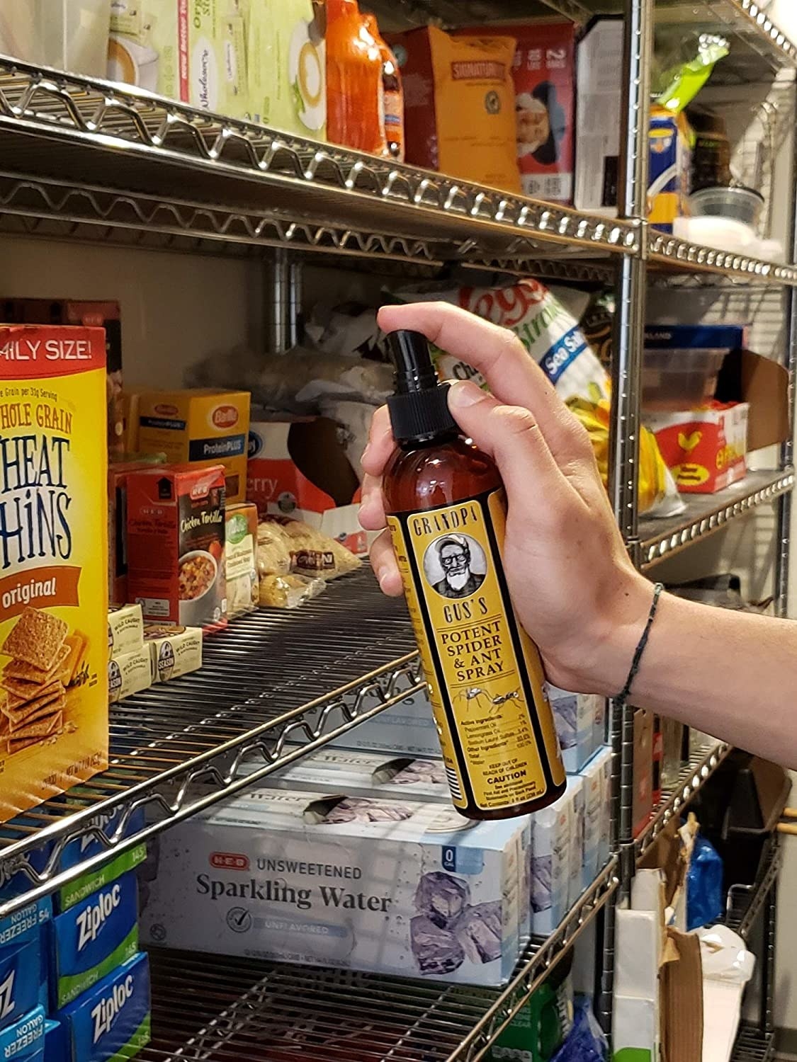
What's the depth of the yellow food package located at [460, 104] in this frame?
A. 12.4 feet B. 7.2 feet
Answer:
B
Ranking the red food box located at [545, 107] and the chicken tortilla soup box located at [176, 545] by distance from the camera, which comes out farther?
A. the chicken tortilla soup box B. the red food box
Answer:
B
How much farther away does point [554, 81] sit than point [185, 33]?
A. 0.8 feet B. 2.9 feet C. 1.5 feet
Answer:
B
What's the z-distance of the blue packaged box located at [93, 939] from the camera?
A. 7.9 feet B. 3.3 feet C. 5.1 feet D. 2.2 feet
Answer:
C
So how far away from us is point [488, 912] in this picture?
A. 6.1 feet B. 12.7 feet
Answer:
A
I'd like the distance from the camera to point [396, 723].
A. 6.9 feet B. 3.8 feet
Answer:
A
What's the straight distance from point [488, 912] over to the yellow food package located at [460, 104]?
A. 2.9 feet B. 2.0 feet
Answer:
A
